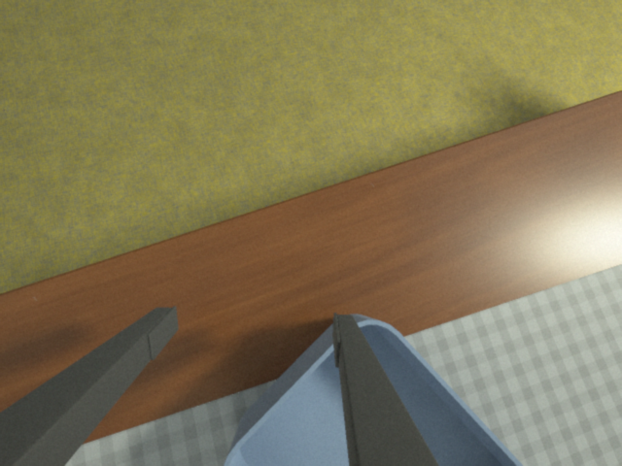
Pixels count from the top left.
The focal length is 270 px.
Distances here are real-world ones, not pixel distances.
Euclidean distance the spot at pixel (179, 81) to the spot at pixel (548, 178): 0.99 m
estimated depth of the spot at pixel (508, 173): 0.20 m
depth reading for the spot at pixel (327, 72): 0.92 m
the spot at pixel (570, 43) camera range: 1.04 m
